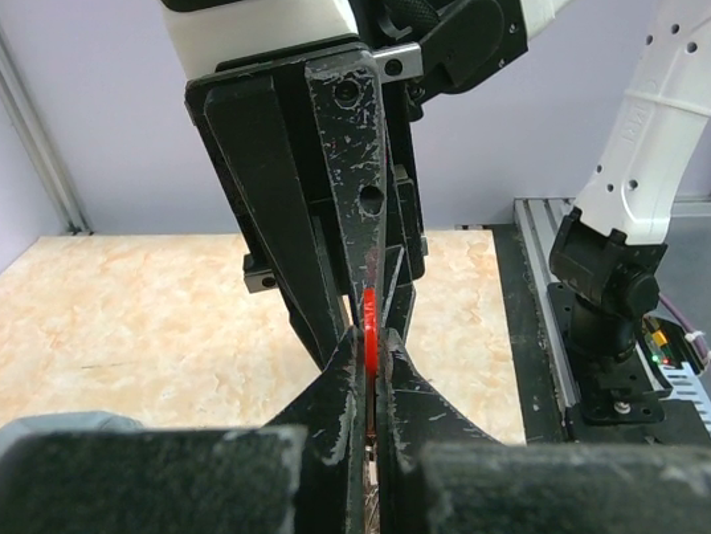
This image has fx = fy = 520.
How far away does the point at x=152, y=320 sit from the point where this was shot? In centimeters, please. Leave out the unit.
64

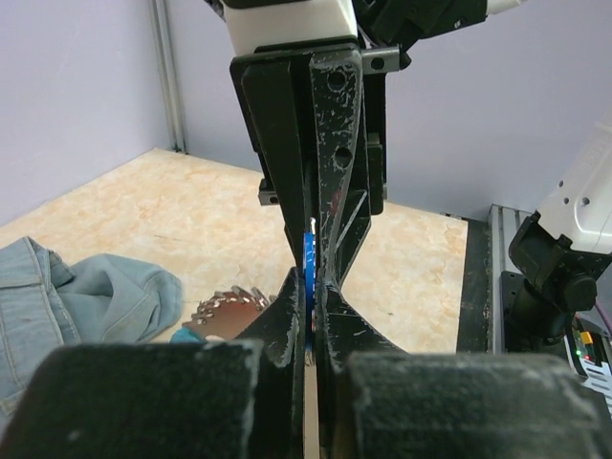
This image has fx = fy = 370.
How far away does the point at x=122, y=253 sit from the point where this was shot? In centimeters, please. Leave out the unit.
56

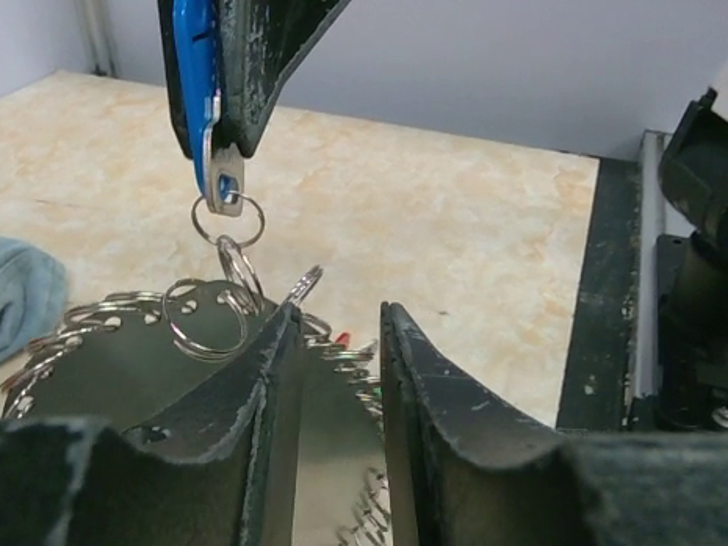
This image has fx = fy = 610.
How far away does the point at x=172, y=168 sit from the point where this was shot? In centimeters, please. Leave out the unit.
60

